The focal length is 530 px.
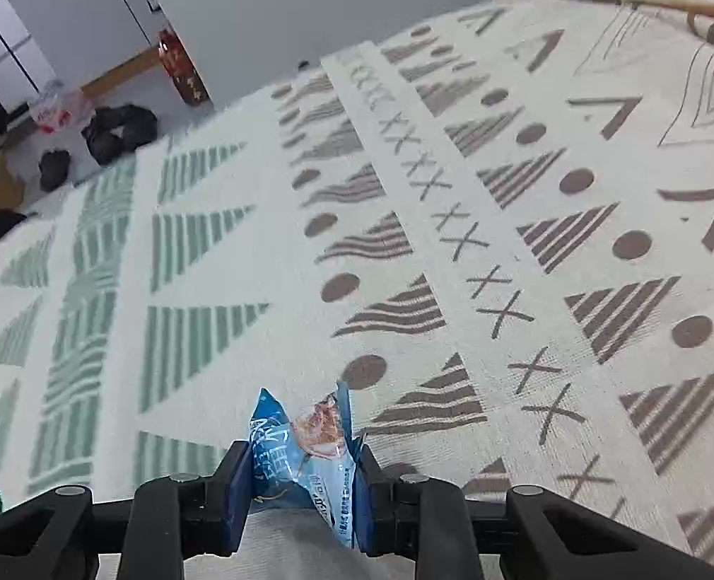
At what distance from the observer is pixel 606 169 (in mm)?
222

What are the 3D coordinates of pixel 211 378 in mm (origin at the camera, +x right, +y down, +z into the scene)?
(-64, 39, 223)

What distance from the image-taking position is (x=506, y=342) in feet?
0.62

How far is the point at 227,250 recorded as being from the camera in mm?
282

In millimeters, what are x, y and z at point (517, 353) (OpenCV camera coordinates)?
(58, 22, 184)

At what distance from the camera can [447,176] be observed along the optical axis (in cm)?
25.9

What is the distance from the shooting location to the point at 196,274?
277 millimetres

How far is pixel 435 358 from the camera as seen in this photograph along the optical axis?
0.639 ft

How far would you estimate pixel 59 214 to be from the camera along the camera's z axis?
1.327ft

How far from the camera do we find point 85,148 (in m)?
1.76

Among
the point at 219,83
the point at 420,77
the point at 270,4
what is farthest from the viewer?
the point at 219,83

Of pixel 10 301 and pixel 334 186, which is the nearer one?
pixel 334 186

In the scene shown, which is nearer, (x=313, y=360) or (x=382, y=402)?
(x=382, y=402)

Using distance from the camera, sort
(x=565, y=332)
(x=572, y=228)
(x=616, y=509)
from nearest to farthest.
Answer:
(x=616, y=509) → (x=565, y=332) → (x=572, y=228)

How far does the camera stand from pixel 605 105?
0.816 ft

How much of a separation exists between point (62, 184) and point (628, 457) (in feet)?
6.29

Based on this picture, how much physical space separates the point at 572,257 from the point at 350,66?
0.830 ft

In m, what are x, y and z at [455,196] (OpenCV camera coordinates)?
(0.047, -0.044, 0.247)

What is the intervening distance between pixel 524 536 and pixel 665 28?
12.73 inches

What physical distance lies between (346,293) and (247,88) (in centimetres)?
128.8

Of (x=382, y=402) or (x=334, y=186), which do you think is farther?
(x=334, y=186)

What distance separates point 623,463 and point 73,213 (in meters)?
0.42

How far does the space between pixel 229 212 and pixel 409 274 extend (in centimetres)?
13.2
